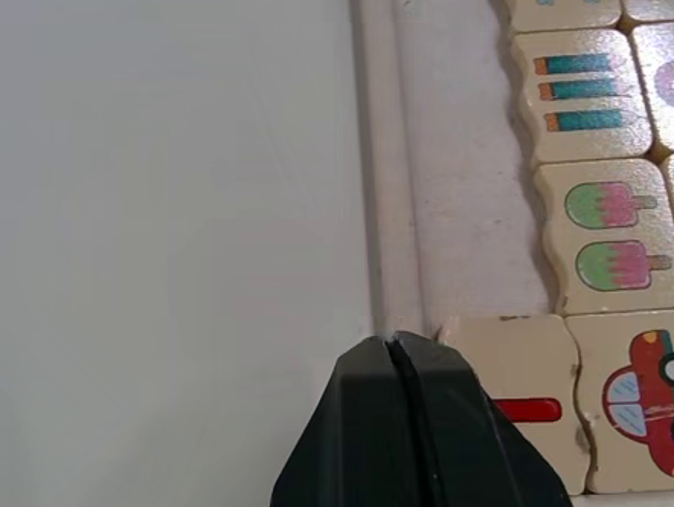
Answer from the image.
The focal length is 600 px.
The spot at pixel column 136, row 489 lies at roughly 12.1 centimetres from the camera.
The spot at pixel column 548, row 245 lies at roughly 13.2 centimetres from the camera.
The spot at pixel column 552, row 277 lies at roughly 13.0 centimetres from the camera.
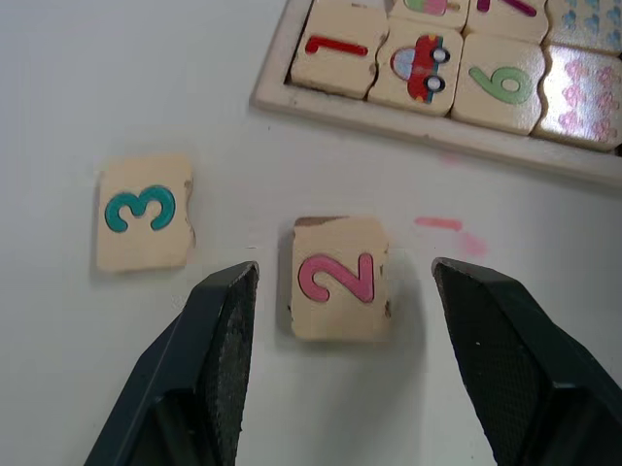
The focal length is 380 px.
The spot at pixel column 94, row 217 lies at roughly 11.7 centimetres from the camera.
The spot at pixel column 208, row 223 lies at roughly 11.7 centimetres from the camera.
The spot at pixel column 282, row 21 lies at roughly 13.9 centimetres from the camera.
